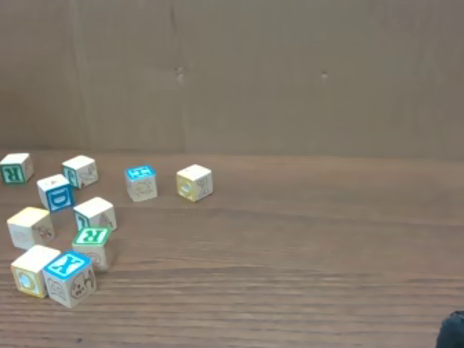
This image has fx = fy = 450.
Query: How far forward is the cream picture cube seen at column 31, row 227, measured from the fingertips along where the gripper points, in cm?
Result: roughly 29.8 cm
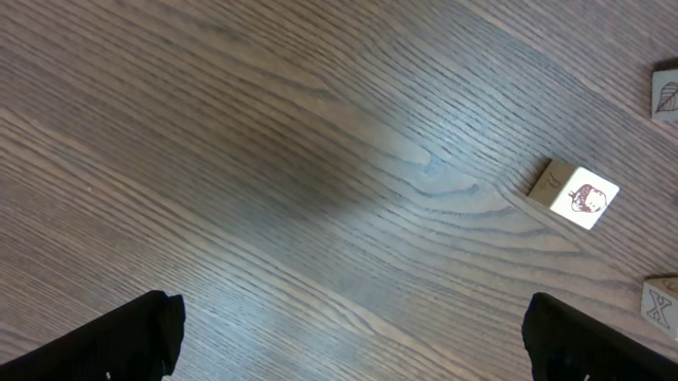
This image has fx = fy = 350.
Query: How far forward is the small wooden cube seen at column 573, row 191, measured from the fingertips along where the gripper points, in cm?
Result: roughly 11.5 cm
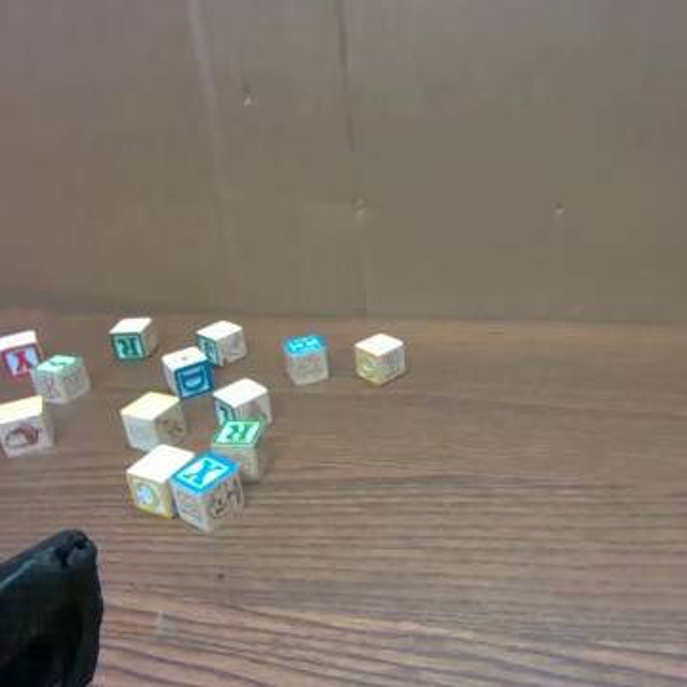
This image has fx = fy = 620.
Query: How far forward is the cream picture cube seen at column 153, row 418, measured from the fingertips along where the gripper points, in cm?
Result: roughly 29.8 cm
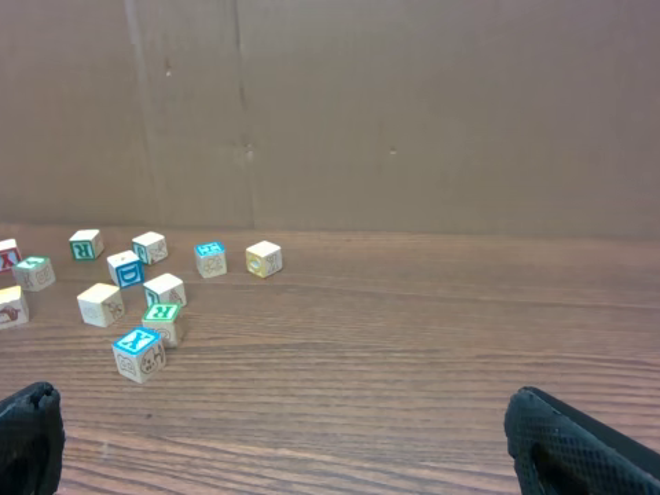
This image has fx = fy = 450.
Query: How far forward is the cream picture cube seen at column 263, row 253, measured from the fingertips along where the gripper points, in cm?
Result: roughly 39.2 cm
